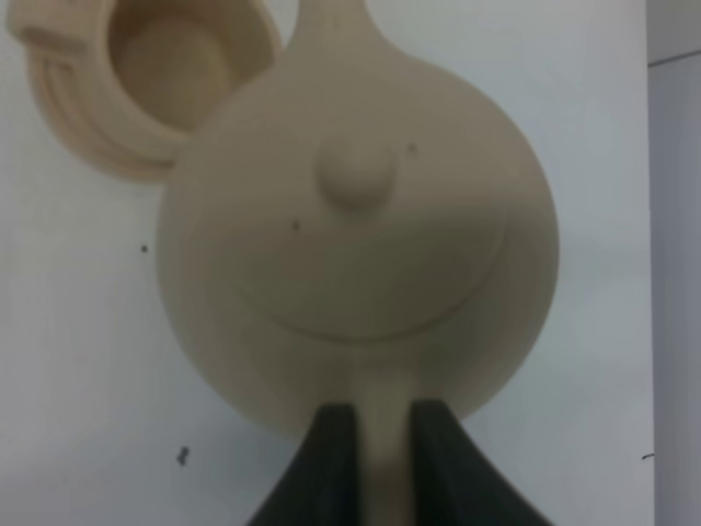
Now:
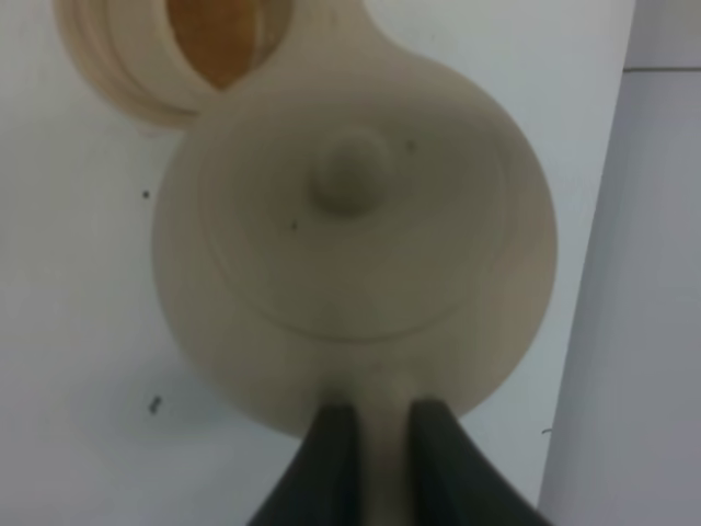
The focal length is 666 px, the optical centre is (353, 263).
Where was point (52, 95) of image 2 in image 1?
[38, 167]
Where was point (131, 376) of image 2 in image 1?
[152, 426]
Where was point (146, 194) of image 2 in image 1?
[143, 248]
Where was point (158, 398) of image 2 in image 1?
[182, 447]
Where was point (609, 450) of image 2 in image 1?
out of view
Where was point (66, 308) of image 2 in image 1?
[76, 364]
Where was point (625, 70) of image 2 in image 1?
[651, 66]
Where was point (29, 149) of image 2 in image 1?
[22, 218]
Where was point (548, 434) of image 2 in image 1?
[650, 460]
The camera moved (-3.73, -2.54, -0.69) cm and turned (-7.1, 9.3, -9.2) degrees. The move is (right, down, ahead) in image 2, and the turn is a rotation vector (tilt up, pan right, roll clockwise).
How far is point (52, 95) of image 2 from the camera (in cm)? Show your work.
Same point in image 1: (38, 167)
Lens distortion: small
With the camera's turn undone = (38, 167) rotated by (7.1, -9.3, 9.2) degrees = (-90, 1)
Disparity in x = -90 - 52 = -142 px
Pixels from centre = -90 - 353 = -443 px
Depth = (focal length × move right - pixels from centre × move ahead) / disparity = (666 × (-3.73) - (-443) × (-0.69)) / (-142) = (-2484.18 - 305.67) / (-142) = -2789.85 / (-142) = 19.6 cm
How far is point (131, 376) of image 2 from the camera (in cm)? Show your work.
Same point in image 1: (152, 426)
Lens distortion: small
With the camera's turn undone = (152, 426) rotated by (7.1, -9.3, 9.2) degrees = (14, 304)
Disparity in x = 14 - 131 = -117 px
Pixels from centre = 14 - 353 = -339 px
Depth = (focal length × move right - pixels from centre × move ahead) / disparity = (666 × (-3.73) - (-339) × (-0.69)) / (-117) = (-2484.18 - 233.91) / (-117) = -2718.09 / (-117) = 23.2 cm
